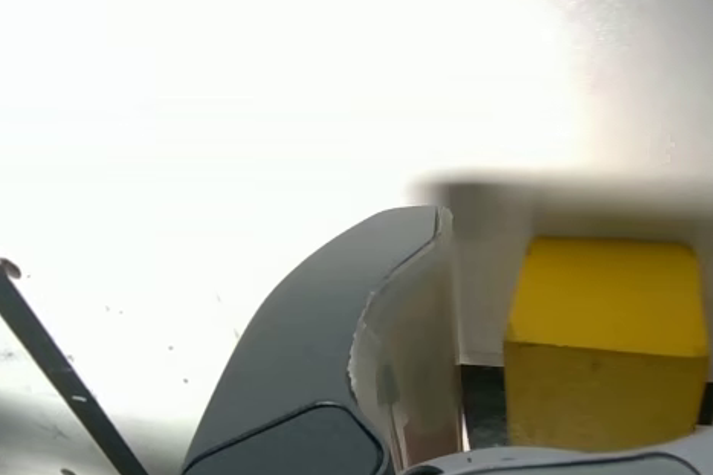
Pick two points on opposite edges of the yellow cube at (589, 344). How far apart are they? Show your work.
Actual size ≈ 4.0 cm
Endpoints: (504, 344), (706, 344)
Size in the image = 706 − 504 = 202 px
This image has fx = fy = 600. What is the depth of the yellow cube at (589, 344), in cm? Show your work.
Distance from the camera = focal length × actual size / size in the image = 600 × 4.0 / 202 = 11.9 cm
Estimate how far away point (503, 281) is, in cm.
16.5
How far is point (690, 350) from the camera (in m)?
0.117
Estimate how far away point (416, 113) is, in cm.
14.2
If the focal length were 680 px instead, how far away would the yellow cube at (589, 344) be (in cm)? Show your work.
Distance from the camera = focal length × actual size / size in the image = 680 × 4.0 / 202 = 13.5 cm
